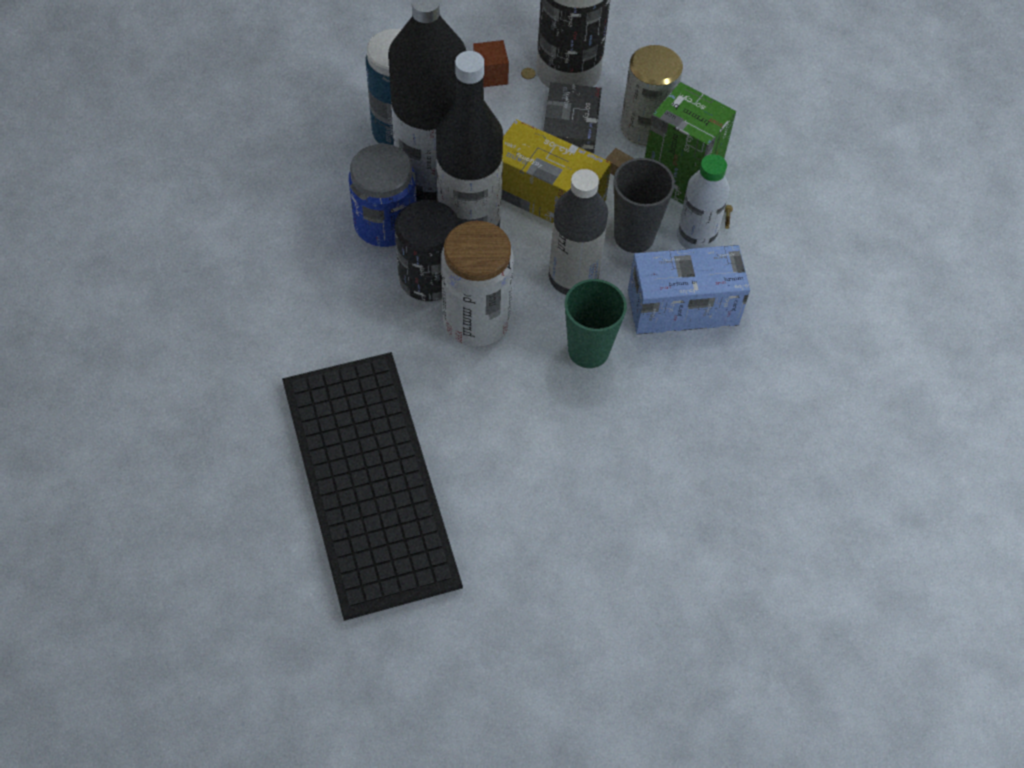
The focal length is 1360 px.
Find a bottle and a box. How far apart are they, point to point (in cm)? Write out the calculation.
Bottle: pixel (422, 88), depth ≈ 151.1 cm
Box: pixel (544, 169), depth ≈ 164.9 cm
Difference across the image ≈ 15.4 cm
Depth difference = 164.9 − 151.1 = 13.8 cm
Distance = √(difference across the image² + depth difference²) = √(15.4² + 13.8²) = 20.7 cm
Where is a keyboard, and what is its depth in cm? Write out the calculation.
Position in the image: (370, 486)
Edge pixels: (313, 499), (427, 469)
Apparent span = √((427 − 313)² + (499 − 469)²) = 118 px
Actual span ≈ 12.9 cm
Depth = focal length × actual span ÷ apparent span = 1360 × 12.9 ÷ 118 = 148.7 cm
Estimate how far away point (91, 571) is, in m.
1.46
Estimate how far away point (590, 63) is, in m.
1.77
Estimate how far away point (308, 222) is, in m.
1.69
